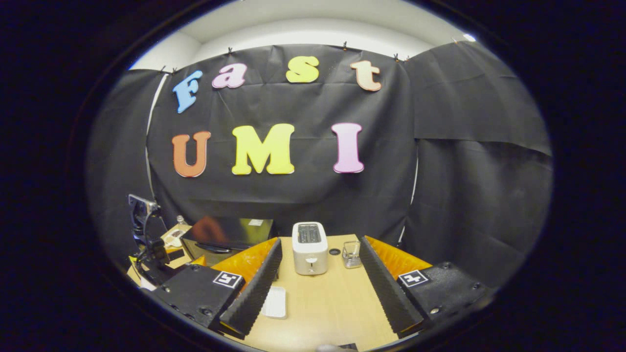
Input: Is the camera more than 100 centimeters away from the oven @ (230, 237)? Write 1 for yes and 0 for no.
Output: 0
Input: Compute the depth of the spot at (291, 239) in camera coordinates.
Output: 74.1 centimeters
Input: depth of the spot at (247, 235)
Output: 48.0 centimeters
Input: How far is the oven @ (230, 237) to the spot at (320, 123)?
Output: 74.3 centimeters
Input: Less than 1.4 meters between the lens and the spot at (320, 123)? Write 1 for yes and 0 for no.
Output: 1
